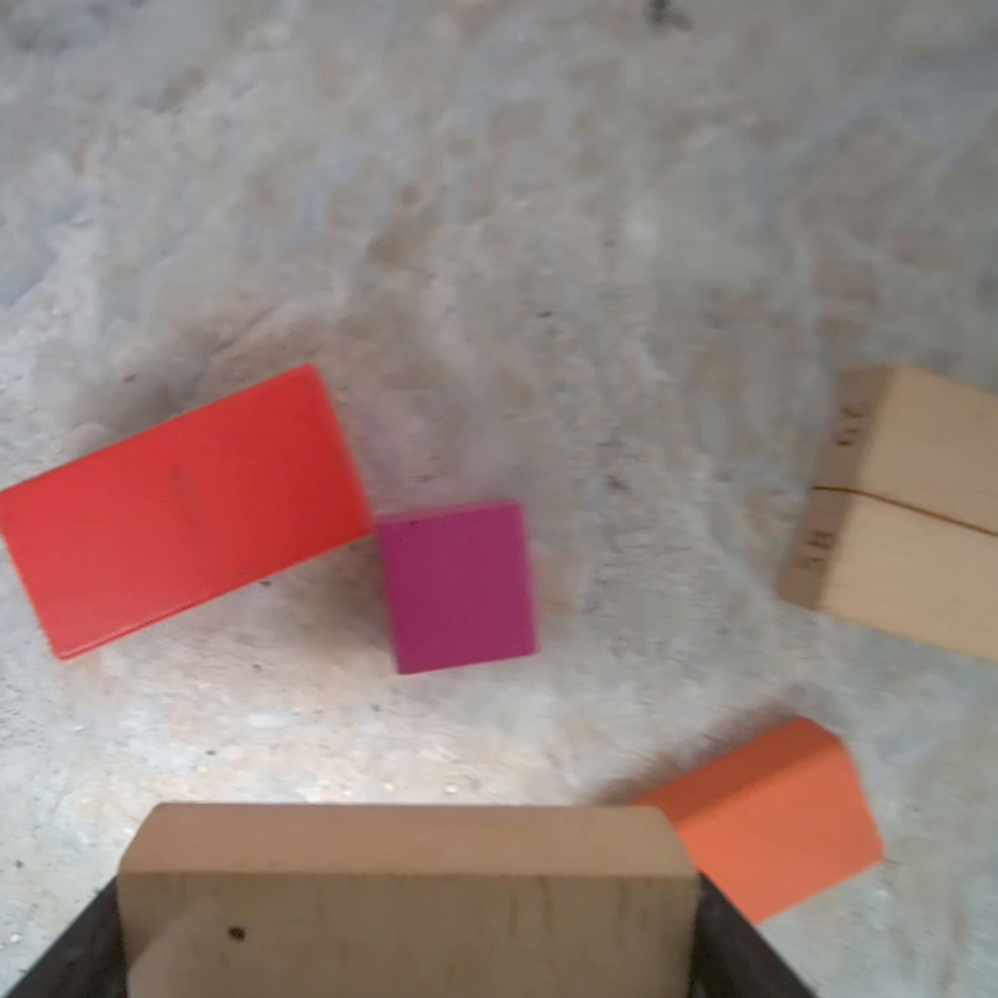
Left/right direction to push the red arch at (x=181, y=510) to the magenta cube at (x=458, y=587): right.
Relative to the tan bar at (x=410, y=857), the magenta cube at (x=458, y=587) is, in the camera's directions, 0.9 centimetres to the right, 3.0 centimetres up and 4.5 centimetres forward.
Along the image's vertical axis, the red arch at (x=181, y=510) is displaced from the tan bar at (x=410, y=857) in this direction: up.
